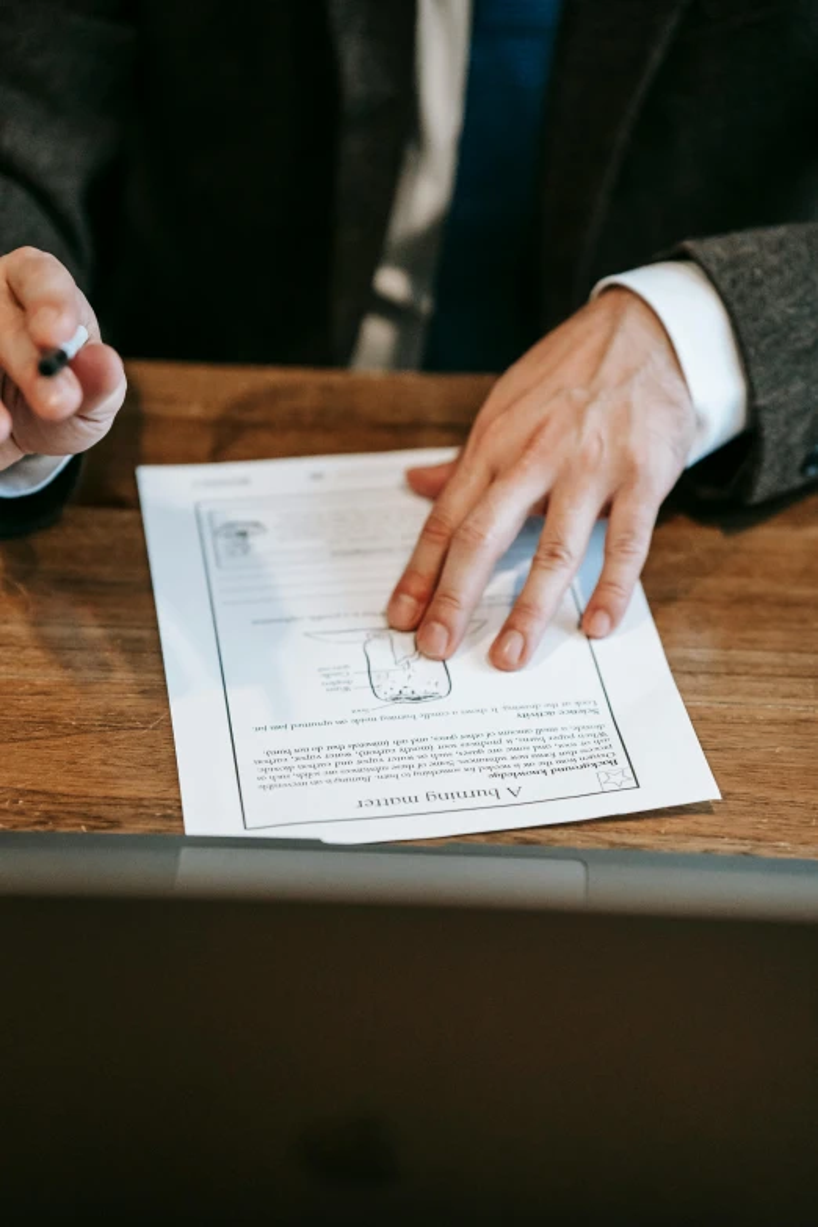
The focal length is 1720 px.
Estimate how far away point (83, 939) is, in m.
0.542
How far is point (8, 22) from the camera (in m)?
0.839
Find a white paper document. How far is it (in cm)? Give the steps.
Position in the image: (369, 687)
Opposite edges: (152, 579), (716, 795)
Size in pixels = sqrt((716 - 152)^2 + (795 - 579)^2) = 604 px
Physical size: about 24.5 cm
Distance = focal length * physical size / size in pixels = 1720 * 24.5 / 604 = 69.8 cm
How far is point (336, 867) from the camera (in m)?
0.525
